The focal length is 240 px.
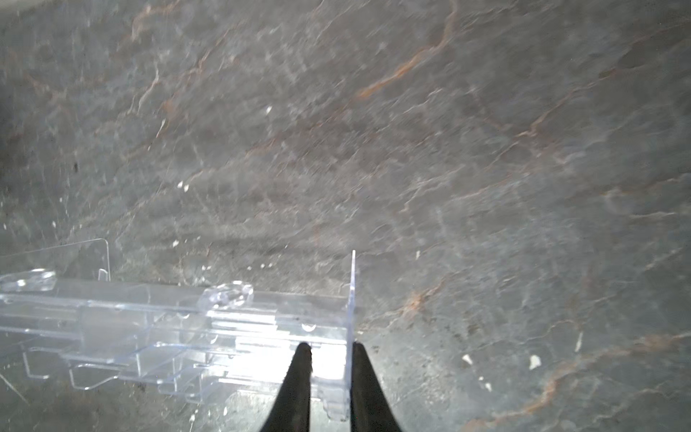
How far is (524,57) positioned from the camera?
0.18 metres

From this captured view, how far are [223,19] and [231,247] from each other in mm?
198

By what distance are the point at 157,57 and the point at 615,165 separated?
0.39m

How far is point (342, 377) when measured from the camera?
0.10 metres

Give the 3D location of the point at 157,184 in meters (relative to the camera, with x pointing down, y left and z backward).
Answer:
(-0.030, 0.171, -0.240)

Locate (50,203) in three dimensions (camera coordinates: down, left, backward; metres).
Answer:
(-0.013, 0.308, -0.266)

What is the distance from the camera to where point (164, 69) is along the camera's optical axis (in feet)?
0.78

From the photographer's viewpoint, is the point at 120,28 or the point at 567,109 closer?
the point at 567,109

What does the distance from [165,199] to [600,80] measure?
36.9 centimetres

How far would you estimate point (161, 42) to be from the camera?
0.24 meters

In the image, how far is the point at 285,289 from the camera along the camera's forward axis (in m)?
0.22

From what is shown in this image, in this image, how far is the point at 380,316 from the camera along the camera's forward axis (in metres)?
0.20

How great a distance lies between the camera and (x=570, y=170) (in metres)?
0.18

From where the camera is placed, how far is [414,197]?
0.20 m

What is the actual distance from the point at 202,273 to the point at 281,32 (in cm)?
21.9

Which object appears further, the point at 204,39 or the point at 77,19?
the point at 77,19

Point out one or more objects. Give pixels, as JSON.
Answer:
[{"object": "clear acrylic tiered rack", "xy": [149, 318]}]
